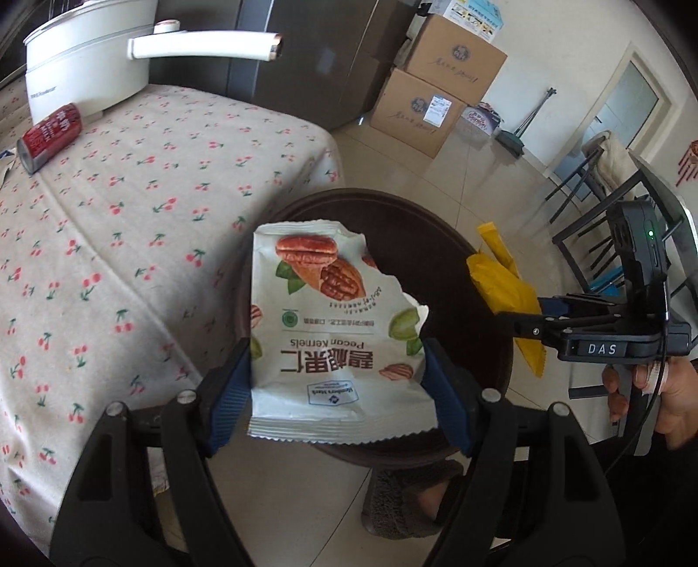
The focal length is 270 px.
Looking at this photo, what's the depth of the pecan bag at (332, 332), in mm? 108 millimetres.
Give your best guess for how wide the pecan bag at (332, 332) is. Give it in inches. 2.7 inches.
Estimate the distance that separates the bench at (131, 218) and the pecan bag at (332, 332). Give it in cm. 15.3 centimetres.
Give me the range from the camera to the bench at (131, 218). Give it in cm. 13.9 centimetres.
